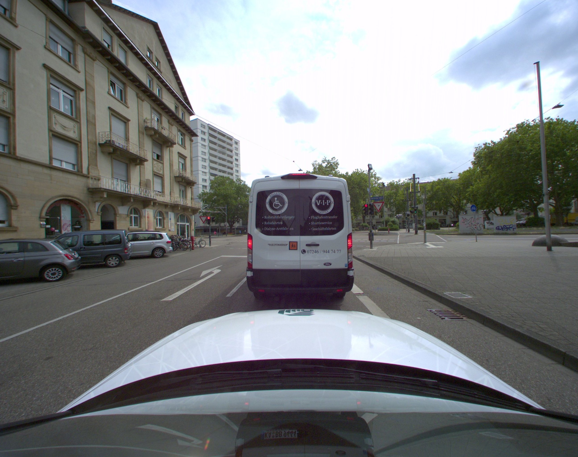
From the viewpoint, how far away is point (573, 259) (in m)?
6.90

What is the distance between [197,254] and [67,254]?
25.1 ft

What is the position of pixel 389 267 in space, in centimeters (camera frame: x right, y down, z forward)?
(331, 137, 745)

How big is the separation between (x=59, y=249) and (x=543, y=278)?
1446 cm

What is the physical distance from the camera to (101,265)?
1068cm

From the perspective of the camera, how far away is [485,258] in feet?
26.5

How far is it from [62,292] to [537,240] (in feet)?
66.9

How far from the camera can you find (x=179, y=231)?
27.5 meters

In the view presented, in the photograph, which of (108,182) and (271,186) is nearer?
(271,186)

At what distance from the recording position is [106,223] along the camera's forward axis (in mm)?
17666

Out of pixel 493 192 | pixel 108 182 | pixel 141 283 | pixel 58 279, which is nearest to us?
pixel 141 283

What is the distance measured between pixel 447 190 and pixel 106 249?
8362 cm

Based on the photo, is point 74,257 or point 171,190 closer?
point 74,257

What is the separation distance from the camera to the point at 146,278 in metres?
7.66

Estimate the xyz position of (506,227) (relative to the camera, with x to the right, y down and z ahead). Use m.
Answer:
(21.85, 0.08, 22.19)

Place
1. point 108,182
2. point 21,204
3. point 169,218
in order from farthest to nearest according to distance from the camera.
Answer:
1. point 169,218
2. point 108,182
3. point 21,204

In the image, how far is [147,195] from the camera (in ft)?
69.5

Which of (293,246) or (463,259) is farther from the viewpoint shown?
(463,259)

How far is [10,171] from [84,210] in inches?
172

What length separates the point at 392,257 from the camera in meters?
9.67

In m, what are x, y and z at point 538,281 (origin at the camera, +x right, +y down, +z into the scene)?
(5.43, 1.20, 4.79)

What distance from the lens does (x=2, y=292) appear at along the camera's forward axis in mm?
6355

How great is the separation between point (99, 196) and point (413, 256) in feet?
67.4
